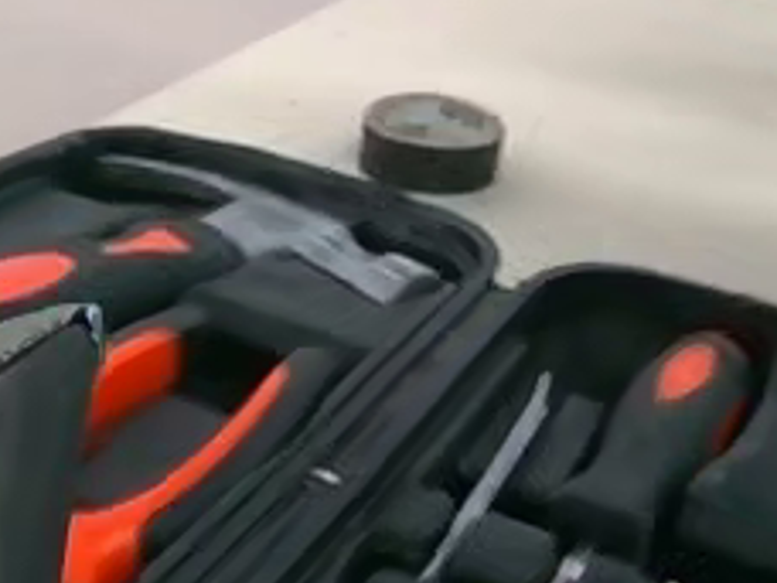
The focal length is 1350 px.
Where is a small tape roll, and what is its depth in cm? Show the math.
Location: (427, 141)
Edges: (362, 143), (502, 143)
Size in the image = 502 - 362 = 140 px
True size: about 4.9 cm
Distance = focal length * true size / size in the image = 1350 * 4.9 / 140 = 47.3 cm
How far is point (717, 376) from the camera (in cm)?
32.1
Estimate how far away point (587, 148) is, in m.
0.506
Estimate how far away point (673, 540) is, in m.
0.280
